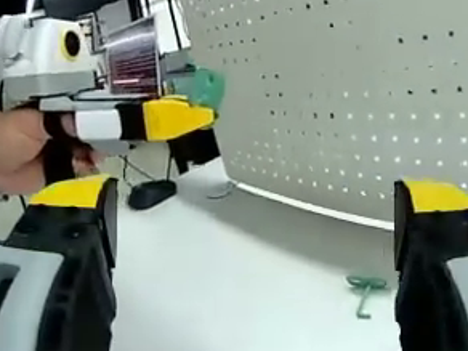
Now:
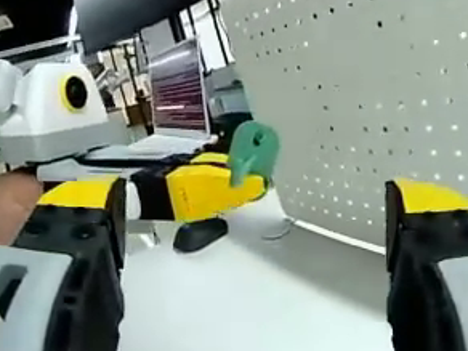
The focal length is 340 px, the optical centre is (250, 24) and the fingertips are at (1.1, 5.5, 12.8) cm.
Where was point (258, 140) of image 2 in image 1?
[205, 82]
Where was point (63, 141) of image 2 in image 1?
[61, 81]
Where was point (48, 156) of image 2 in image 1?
[49, 91]
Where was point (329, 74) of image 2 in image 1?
[274, 47]
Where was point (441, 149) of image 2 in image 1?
[375, 112]
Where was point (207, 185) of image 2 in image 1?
[173, 111]
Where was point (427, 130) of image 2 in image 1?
[364, 95]
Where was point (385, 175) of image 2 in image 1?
[324, 136]
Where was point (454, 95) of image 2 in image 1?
[387, 66]
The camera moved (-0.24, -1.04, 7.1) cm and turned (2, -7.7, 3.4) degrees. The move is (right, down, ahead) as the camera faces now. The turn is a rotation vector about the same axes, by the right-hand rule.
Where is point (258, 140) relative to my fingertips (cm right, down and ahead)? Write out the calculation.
Match in image 1: (205, 82)
Lens distortion: small
With the camera's turn undone = (205, 82) rotated by (-2, 7.7, -3.4) degrees = (255, 95)
Parallax in y = 95 − 140 = -45 px
Pixels from centre = 95 − 24 = 71 px
Depth = (focal length × move down − pixels from centre × move ahead) / parallax = (340 × (-1.04) − 71 × 7.1) / (-45) = (-353.6 − 504.1) / (-45) = -857.7 / (-45) = 19.1 cm
Right of the camera ≈ 0.5 cm
Down from the camera ≈ 6.8 cm
Offset = (right, down, depth) − fingertips = (0.5, 6.8, 19.1) − (1.1, 5.5, 12.8) = (-0.6, 1.3, 6.3) cm
Is that point where the fingertips would close? no
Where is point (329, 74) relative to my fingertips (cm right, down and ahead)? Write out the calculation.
Match in image 1: (274, 47)
Lens distortion: too large to triangulate
Depth ≈ 35.9 cm
Right of the camera ≈ 8.6 cm
Down from the camera ≈ 5.5 cm
Offset = (right, down, depth) − fingertips = (8.6, 5.5, 35.9) − (1.1, 5.5, 12.8) = (7.5, 0.0, 23.1) cm
Is that point where the fingertips would close? no
